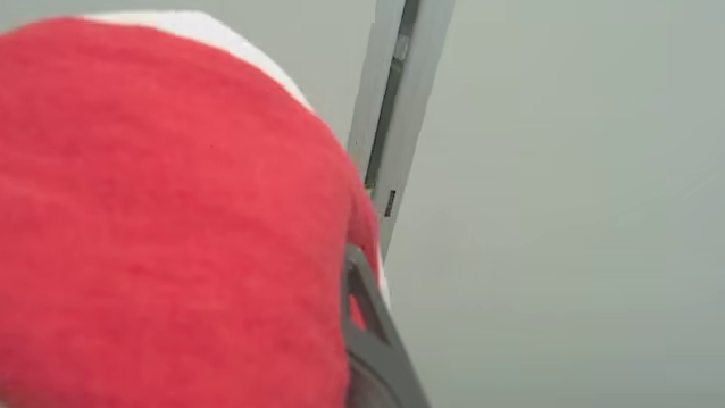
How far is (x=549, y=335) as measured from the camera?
2.791 ft

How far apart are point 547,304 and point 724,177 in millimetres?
300

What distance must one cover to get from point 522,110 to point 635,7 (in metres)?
0.176

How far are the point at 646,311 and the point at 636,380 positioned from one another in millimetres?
128

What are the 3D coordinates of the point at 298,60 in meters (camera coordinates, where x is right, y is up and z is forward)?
(-0.072, 0.159, 0.620)

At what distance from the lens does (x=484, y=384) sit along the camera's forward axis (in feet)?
2.800

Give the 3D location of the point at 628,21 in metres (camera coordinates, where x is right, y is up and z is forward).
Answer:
(0.317, 0.219, 0.703)

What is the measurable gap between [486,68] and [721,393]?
2.392ft

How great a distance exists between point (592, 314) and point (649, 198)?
185mm

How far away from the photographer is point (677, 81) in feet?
2.460

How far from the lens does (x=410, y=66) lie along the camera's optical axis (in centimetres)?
66.2

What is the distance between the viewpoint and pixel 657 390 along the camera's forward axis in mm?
946

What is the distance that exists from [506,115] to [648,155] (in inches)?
8.58

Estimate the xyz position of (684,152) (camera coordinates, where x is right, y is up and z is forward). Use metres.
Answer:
(0.430, 0.068, 0.793)

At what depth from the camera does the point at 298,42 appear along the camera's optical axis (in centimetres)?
61.4

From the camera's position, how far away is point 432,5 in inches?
25.29

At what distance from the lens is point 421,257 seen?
29.51 inches

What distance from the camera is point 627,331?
2.903 ft
